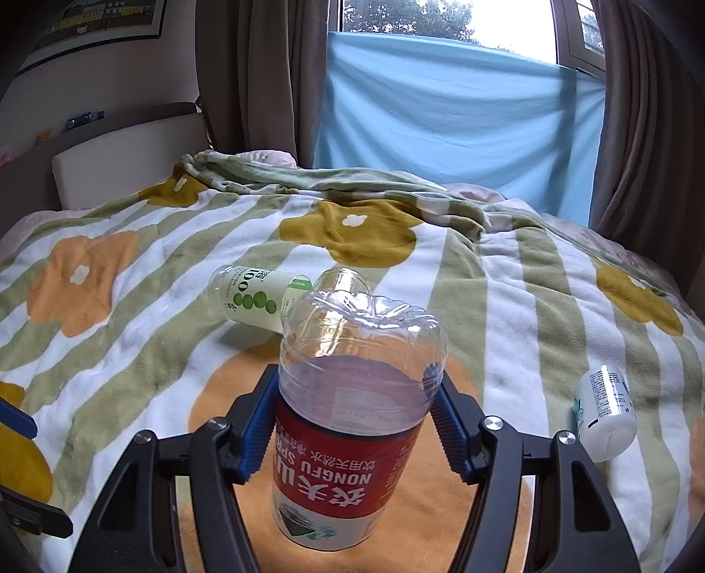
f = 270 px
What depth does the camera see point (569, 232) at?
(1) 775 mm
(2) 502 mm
(2) 502 mm
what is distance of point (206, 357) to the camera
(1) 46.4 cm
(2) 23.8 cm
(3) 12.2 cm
(2) 23.8 cm
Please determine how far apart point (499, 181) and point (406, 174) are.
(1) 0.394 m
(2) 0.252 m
(1) 0.394 m
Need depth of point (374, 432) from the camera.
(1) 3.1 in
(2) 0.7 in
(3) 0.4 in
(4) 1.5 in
(1) 3.1 in
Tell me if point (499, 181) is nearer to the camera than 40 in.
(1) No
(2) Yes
(2) Yes
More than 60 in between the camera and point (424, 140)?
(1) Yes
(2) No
(2) No
